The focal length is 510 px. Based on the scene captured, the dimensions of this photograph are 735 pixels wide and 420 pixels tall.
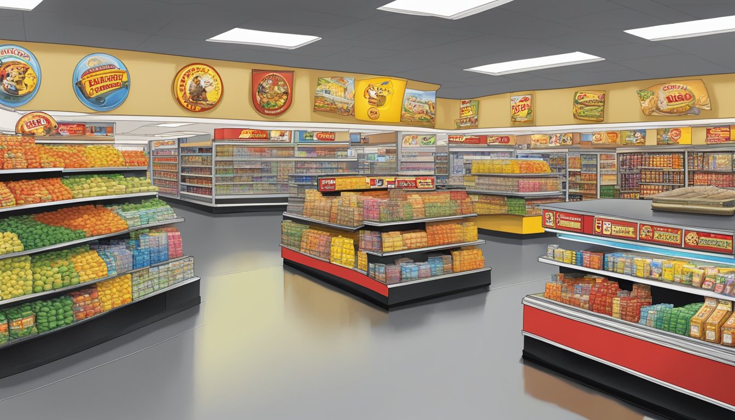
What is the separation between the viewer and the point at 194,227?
1214 cm

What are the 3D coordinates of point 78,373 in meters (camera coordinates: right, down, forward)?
(-2.27, 1.29, 3.97)

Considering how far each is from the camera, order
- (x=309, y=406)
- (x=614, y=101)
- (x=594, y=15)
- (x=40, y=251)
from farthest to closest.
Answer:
1. (x=614, y=101)
2. (x=594, y=15)
3. (x=40, y=251)
4. (x=309, y=406)

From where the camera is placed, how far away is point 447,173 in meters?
16.2

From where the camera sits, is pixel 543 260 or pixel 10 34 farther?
pixel 10 34

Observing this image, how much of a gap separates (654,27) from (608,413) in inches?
258

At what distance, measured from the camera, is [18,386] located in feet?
12.3

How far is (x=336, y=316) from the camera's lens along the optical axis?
5516mm

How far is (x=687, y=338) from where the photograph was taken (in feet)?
10.5

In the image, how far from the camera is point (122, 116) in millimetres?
10023

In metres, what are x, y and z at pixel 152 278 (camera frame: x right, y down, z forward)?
(-2.23, 0.71, 5.25)

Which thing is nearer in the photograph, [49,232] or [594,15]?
[49,232]

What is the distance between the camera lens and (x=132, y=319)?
16.3 feet

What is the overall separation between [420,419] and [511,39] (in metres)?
7.14

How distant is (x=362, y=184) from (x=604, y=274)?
4279 millimetres

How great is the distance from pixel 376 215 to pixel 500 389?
2.90 m

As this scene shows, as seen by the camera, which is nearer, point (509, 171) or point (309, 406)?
point (309, 406)

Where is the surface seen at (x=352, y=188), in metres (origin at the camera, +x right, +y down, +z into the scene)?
(-0.22, -0.31, 7.55)

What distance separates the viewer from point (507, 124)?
14906 millimetres

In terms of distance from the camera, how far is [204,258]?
8562mm

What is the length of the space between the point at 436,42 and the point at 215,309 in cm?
592

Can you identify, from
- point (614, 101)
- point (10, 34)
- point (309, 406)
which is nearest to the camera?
point (309, 406)

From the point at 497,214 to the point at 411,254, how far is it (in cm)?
500
